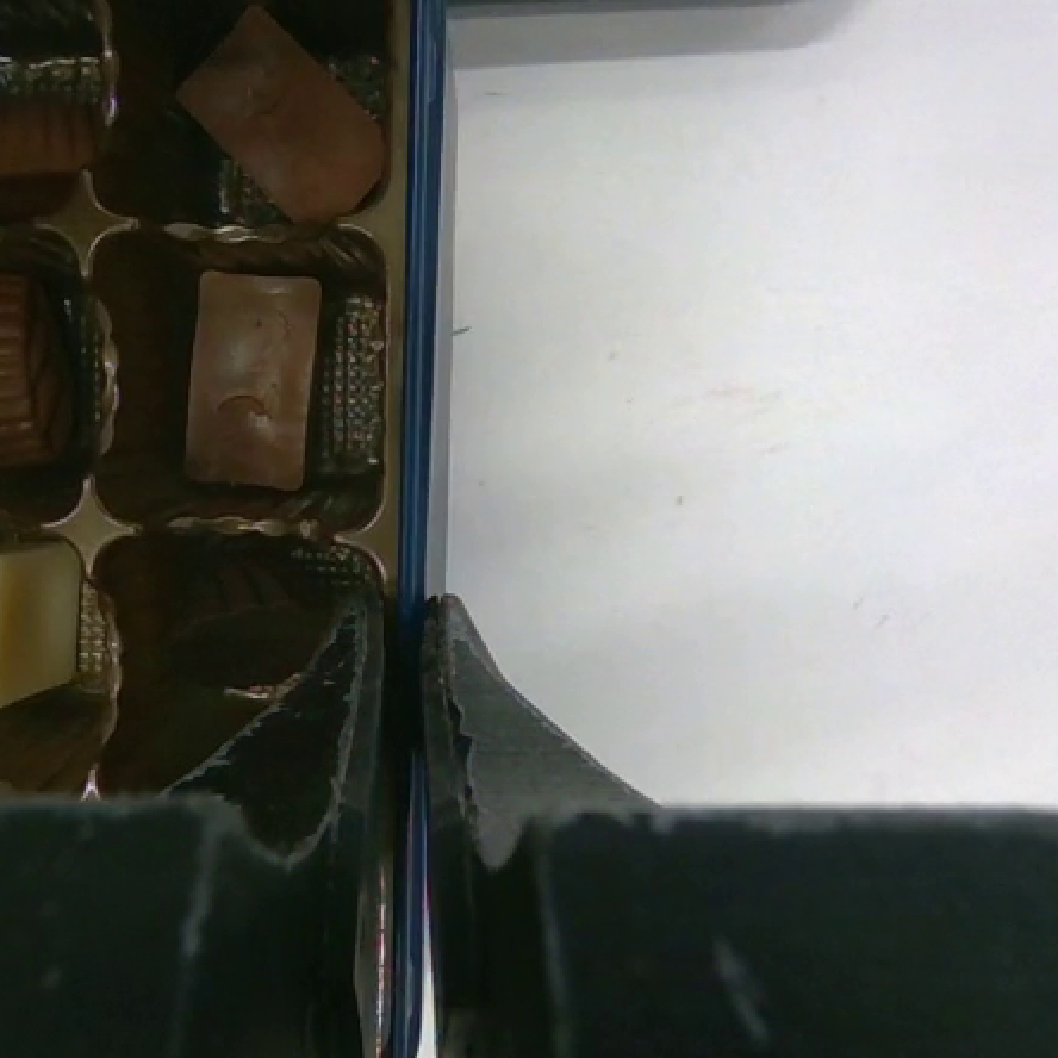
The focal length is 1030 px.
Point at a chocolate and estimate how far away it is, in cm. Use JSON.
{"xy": [263, 96], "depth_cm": 17.7}
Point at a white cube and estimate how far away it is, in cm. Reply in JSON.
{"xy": [3, 589], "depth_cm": 18.4}
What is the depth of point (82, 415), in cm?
19.4
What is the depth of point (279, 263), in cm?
18.6
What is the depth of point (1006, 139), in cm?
30.6
